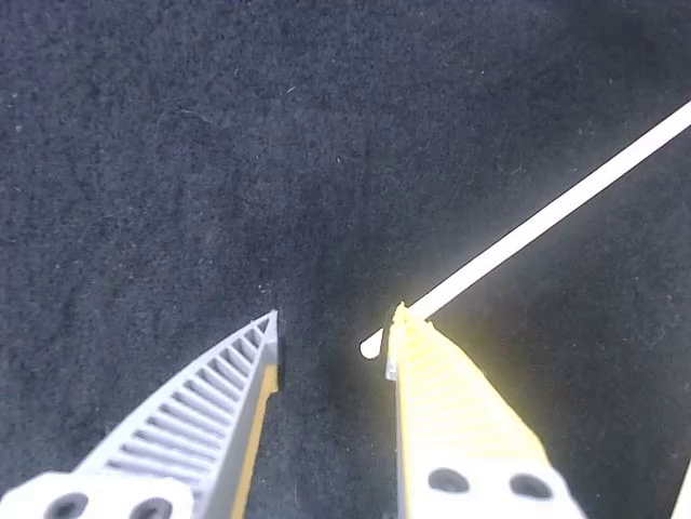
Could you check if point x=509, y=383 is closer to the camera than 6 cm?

No.

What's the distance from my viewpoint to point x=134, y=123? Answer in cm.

~15.0 cm.

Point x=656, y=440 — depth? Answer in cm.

~14.8 cm.

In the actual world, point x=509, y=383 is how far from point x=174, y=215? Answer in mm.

~113 mm.

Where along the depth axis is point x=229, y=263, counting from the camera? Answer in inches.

~5.8 in.

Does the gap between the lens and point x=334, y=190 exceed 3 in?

Yes.

